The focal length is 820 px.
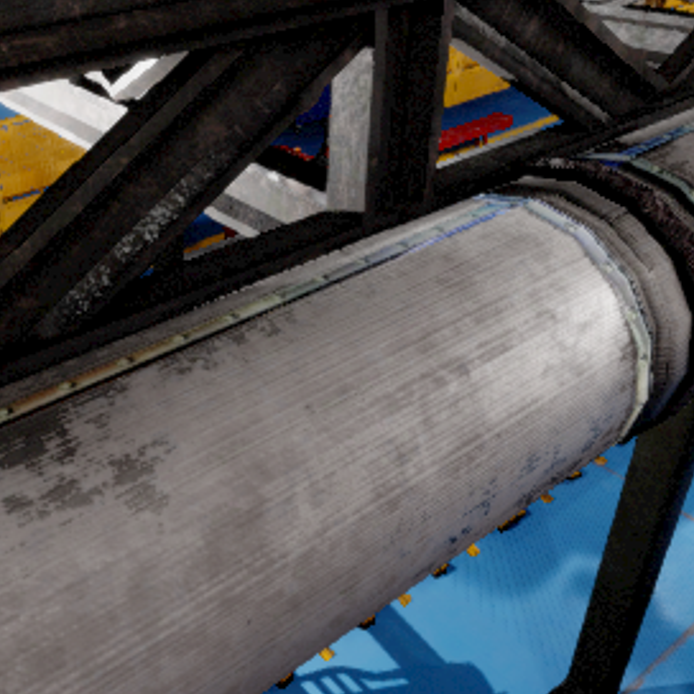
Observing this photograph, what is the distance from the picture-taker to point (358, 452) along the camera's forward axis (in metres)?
1.00

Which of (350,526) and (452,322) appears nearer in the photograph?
(350,526)

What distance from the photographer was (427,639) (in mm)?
5175

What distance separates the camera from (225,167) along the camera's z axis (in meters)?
1.32

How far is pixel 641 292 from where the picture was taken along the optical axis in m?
1.39

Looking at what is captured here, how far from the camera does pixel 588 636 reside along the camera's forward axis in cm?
445

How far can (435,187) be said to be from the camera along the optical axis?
1765mm

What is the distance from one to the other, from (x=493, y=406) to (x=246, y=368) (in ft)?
1.14

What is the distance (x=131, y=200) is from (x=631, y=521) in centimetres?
329

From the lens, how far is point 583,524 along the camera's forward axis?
6087 millimetres

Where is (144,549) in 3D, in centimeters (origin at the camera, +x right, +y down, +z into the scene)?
(-21, 21, 82)

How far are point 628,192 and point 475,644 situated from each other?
14.0ft

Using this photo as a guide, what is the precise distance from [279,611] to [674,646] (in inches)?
197

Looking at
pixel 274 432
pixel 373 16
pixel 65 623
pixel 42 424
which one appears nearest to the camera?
pixel 65 623

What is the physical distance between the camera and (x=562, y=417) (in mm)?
1236

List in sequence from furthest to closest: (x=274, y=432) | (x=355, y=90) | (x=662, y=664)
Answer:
(x=662, y=664), (x=355, y=90), (x=274, y=432)

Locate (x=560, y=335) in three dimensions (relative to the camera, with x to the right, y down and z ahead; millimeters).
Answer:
(285, -21, 1233)

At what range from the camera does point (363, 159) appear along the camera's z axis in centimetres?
153

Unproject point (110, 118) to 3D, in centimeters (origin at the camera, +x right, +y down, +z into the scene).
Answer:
(-72, -70, 235)

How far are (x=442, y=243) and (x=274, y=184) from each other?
2.30 ft

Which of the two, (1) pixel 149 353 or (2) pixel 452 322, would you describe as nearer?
(1) pixel 149 353

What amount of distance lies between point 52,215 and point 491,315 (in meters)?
0.64

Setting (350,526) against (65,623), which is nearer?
(65,623)
